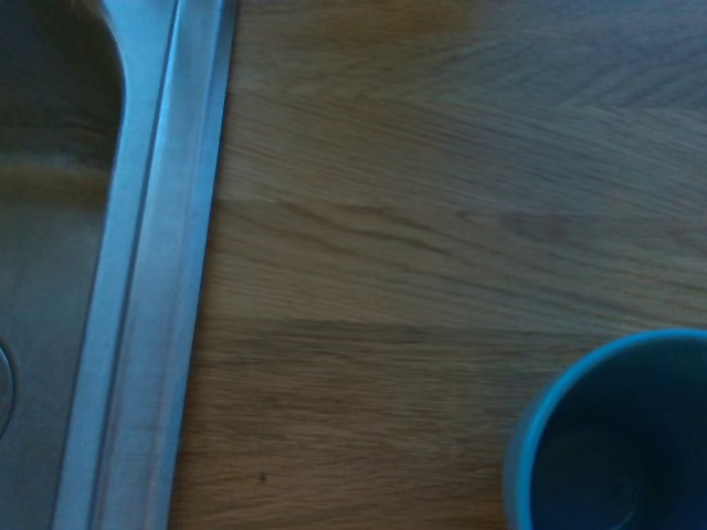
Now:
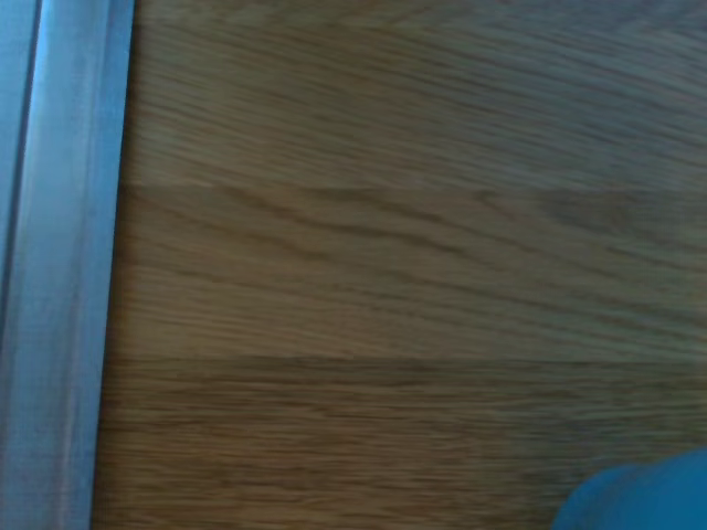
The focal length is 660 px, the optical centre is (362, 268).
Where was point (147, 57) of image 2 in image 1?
[233, 114]
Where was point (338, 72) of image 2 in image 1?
[364, 128]
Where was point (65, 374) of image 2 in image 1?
[170, 322]
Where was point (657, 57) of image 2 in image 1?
[587, 125]
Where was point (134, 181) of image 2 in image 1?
[222, 196]
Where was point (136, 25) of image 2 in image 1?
[227, 93]
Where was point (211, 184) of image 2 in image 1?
[273, 200]
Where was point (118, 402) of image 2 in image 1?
[203, 346]
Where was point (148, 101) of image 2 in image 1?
[234, 143]
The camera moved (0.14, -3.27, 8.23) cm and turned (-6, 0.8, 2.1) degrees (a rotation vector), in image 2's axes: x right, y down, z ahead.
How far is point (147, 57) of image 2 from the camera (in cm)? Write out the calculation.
Same point in image 1: (233, 114)
Lens distortion: small
Without the rotation = (233, 114) rotated by (6, -0.8, -2.1) degrees = (212, 44)
Disparity in x = 212 − 147 = 65 px
Pixels from centre = 212 − 362 = -150 px
Depth = (focal length × move right − pixels from centre × move ahead) ÷ disparity = (660 × 0.14 − (-150) × 8.23) ÷ 65 = (92.4 − (-1234.5)) ÷ 65 = 1326.9 ÷ 65 = 20.4 cm
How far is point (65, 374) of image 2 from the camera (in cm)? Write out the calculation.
Same point in image 1: (170, 322)
Lens distortion: small
Without the rotation = (170, 322) rotated by (6, -0.8, -2.1) degrees = (162, 260)
Disparity in y = 260 − 374 = -114 px
Pixels from centre = 260 − 268 = -8 px
Depth = (focal length × move down − pixels from centre × move ahead) ÷ disparity = (660 × (-3.27) − (-8) × 8.23) ÷ (-114) = (-2158.2 − (-65.84)) ÷ (-114) = -2092.36 ÷ (-114) = 18.4 cm
